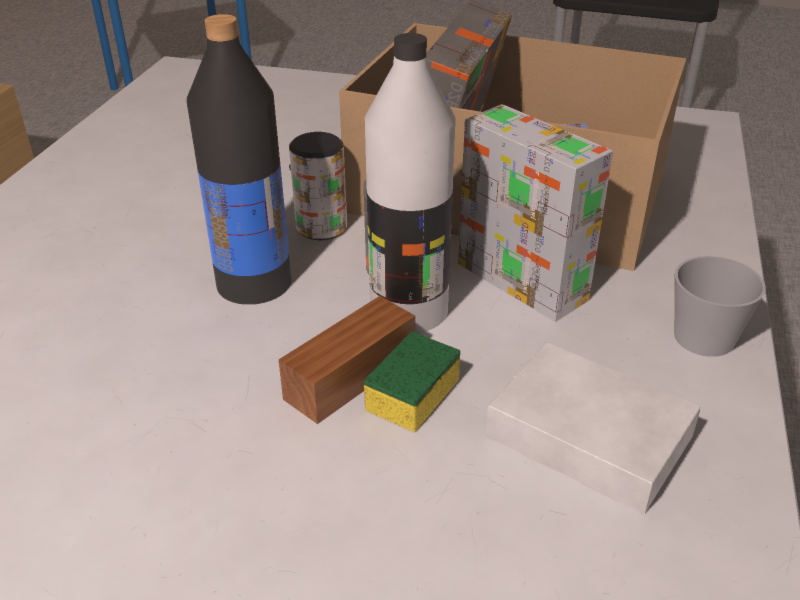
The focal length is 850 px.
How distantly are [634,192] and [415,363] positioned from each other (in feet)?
1.113

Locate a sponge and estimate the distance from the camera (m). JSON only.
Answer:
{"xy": [412, 381], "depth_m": 0.810}

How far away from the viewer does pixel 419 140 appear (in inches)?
31.28

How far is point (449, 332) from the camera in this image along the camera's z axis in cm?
93.3

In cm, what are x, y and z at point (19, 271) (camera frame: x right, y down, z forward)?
(-45.8, -3.4, 102.8)

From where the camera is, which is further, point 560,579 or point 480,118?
point 480,118

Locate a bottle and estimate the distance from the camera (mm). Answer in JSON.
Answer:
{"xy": [239, 169], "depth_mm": 872}

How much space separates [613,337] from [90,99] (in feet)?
8.171

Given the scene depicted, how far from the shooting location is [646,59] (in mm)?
1132

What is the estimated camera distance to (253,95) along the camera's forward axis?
0.843m

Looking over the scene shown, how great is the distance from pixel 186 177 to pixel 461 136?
0.429 metres

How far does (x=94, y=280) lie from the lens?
3.323ft

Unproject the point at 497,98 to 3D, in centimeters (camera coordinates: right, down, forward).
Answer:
(14.2, -29.3, 124.2)

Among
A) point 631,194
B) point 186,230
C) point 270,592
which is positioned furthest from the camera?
point 186,230

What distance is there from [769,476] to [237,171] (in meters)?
0.585

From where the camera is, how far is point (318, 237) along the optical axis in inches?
42.31

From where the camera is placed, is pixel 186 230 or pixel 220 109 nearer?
pixel 220 109

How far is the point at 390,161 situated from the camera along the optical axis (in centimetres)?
81.1

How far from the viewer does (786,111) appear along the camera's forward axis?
2839mm
